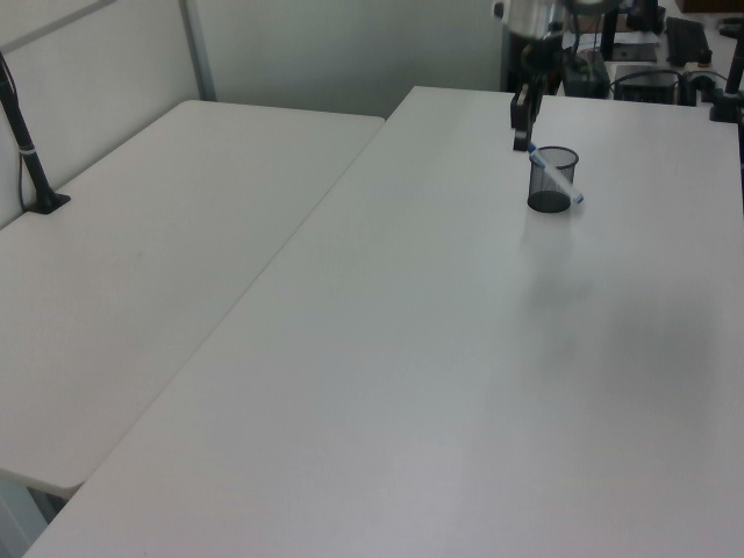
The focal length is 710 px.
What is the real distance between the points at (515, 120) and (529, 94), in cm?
4.4
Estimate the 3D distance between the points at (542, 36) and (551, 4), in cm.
4.9
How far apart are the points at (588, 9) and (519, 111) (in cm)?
19.6
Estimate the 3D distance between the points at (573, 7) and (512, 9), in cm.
13.8
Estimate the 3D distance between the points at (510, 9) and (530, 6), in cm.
4.0
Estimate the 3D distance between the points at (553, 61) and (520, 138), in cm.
12.9
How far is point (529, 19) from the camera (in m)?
0.980
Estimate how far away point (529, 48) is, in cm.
101.3
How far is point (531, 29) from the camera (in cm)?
98.6
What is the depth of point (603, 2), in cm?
85.4
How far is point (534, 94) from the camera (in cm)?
105.5
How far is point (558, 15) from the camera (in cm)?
97.5
